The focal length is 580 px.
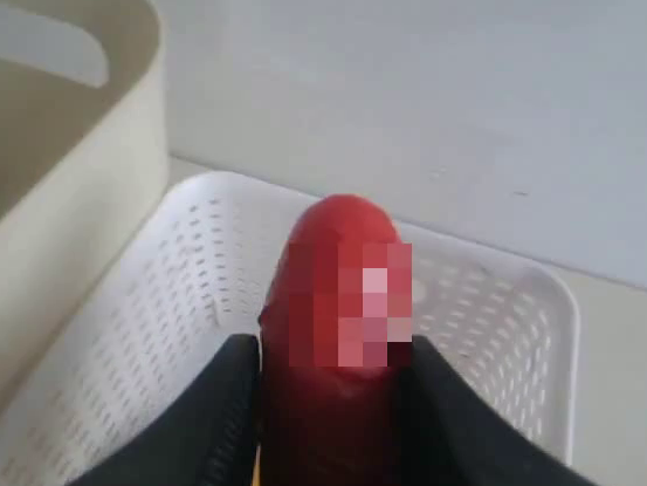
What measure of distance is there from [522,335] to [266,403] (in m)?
0.138

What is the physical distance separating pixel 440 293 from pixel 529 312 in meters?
0.032

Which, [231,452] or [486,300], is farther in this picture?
[486,300]

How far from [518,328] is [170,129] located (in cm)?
22.2

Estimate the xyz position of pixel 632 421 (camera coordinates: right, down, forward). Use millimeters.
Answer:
(134, 77, 257)

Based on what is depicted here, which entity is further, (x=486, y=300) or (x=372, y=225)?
(x=486, y=300)

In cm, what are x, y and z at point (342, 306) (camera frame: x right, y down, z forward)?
(0.3, 1.0, 9.6)

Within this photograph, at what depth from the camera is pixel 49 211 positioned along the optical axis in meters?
0.138

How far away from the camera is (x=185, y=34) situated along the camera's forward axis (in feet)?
0.901

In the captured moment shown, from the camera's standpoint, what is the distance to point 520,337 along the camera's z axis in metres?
0.209

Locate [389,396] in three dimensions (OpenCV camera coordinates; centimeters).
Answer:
(1.0, 2.4, 9.3)

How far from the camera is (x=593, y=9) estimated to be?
0.668 ft

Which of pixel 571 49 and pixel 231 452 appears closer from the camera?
pixel 231 452

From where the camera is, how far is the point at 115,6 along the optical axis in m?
0.198

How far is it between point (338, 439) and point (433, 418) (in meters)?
0.014

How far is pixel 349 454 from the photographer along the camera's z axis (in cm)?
7.6

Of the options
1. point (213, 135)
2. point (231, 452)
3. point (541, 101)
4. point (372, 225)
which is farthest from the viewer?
point (213, 135)

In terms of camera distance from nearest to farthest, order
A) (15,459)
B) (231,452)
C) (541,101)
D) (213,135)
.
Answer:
(231,452), (15,459), (541,101), (213,135)

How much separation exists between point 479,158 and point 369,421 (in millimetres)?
210

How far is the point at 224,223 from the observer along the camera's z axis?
22.5 cm

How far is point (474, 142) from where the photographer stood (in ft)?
0.874

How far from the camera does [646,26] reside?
0.202 metres

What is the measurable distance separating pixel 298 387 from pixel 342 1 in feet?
0.613
